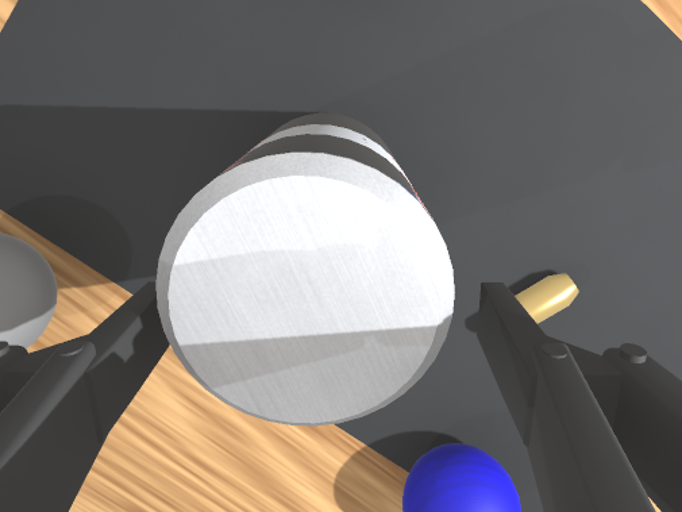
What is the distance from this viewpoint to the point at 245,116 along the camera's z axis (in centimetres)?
21.0

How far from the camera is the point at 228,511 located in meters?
0.286

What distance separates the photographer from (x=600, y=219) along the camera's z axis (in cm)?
22.5

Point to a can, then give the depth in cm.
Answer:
[307, 277], 10.4 cm

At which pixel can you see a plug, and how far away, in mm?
[548,296], 223 mm

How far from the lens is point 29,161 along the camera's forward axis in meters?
0.217

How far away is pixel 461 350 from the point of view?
25.0cm

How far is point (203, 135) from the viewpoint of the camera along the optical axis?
213mm

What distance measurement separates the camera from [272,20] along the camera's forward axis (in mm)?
196

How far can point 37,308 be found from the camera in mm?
204
